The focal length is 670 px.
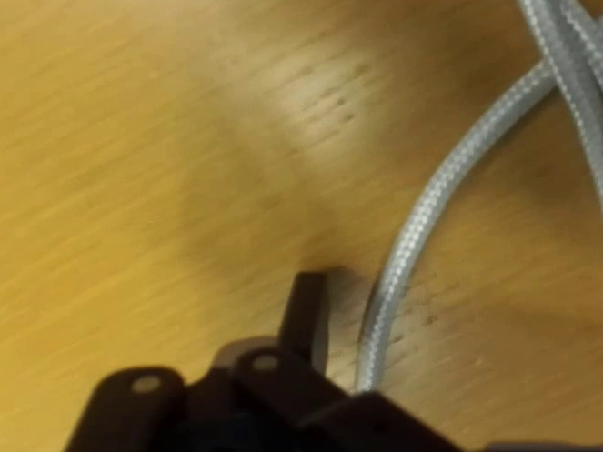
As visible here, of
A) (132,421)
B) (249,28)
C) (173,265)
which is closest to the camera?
(132,421)

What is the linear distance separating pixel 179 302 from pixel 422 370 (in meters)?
0.063

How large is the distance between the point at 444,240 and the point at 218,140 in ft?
0.188

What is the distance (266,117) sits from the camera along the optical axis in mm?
151

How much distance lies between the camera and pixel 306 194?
6.15 inches

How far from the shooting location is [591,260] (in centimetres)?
15.4

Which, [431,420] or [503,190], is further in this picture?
[431,420]

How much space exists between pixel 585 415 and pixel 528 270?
0.146 ft

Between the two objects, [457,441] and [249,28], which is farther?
[457,441]

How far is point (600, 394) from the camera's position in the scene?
16.6cm

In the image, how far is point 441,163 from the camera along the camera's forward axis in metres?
0.150

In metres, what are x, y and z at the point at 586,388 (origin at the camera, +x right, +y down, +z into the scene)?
(0.073, 0.042, 0.166)

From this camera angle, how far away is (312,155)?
6.01 inches

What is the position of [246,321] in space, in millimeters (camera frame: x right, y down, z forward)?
(-13, 24, 169)

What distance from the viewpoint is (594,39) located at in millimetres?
136

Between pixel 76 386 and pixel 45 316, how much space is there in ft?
0.068

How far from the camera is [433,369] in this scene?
16.8 cm

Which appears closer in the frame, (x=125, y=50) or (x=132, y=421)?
(x=132, y=421)

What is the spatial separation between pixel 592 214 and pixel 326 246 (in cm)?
6.4

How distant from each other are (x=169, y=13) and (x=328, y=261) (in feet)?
0.217

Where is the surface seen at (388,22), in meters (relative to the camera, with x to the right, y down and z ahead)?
(0.019, -0.044, 0.141)

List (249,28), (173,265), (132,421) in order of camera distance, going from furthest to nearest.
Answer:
(173,265) → (249,28) → (132,421)

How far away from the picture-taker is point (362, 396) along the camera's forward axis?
0.098 metres
